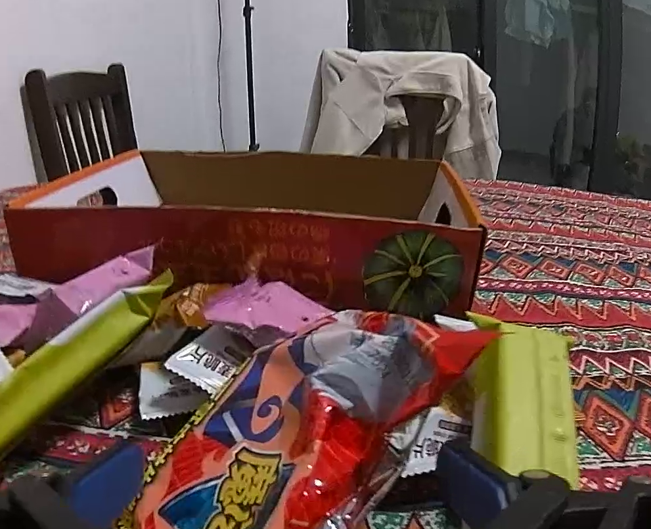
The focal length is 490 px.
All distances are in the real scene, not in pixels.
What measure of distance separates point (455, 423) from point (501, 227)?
14.19 inches

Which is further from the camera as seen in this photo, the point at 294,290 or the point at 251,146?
the point at 251,146

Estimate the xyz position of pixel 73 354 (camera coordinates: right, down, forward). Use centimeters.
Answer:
(-11.0, 3.7, 19.1)

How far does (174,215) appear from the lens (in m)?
0.28

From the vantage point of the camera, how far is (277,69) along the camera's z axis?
182.3 cm

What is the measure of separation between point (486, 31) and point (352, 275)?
6.533 feet

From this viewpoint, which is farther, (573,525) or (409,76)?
(409,76)

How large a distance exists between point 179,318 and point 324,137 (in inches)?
46.15

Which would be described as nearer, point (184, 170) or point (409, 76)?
point (184, 170)

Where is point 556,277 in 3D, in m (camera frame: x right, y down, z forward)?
(0.195, 0.006, 0.380)

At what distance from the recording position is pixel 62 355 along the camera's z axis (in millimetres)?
188

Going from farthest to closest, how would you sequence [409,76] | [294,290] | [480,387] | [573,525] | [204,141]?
1. [204,141]
2. [409,76]
3. [294,290]
4. [480,387]
5. [573,525]

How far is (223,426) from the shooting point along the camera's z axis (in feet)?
0.53

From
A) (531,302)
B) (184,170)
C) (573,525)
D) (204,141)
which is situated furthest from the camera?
(204,141)

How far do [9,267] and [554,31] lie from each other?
2.62m

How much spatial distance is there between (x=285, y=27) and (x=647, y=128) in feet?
5.62

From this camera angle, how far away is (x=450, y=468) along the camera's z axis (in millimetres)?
119

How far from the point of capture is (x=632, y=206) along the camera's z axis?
0.66 meters

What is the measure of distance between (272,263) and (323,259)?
0.03 m

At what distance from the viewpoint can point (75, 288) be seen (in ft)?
0.73

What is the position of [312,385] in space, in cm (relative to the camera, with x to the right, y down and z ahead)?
(-0.4, 3.8, 15.2)

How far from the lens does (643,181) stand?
2.02m

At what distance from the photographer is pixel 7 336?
0.715 ft
